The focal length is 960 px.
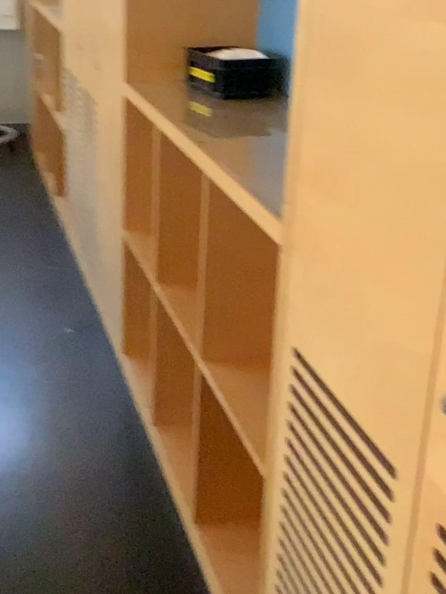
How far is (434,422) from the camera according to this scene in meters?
1.20

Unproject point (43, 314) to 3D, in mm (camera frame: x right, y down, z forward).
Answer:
(-755, 77, 3979)

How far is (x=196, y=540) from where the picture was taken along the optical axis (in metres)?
2.53

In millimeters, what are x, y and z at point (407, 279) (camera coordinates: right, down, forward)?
(240, -23, 1268)

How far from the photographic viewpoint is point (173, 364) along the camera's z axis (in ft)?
9.51

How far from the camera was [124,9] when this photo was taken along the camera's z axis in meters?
3.05

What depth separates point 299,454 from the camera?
69.4 inches

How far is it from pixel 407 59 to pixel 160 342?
1.94 metres

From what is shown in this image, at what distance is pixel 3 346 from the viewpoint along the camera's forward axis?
367cm

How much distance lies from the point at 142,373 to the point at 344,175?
204 centimetres

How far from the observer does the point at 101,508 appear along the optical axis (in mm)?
2711

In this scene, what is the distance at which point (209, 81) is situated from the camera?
2825mm

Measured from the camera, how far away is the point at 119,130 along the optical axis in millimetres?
3526

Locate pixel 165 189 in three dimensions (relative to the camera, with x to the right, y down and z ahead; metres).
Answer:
(-0.18, -0.33, 2.92)
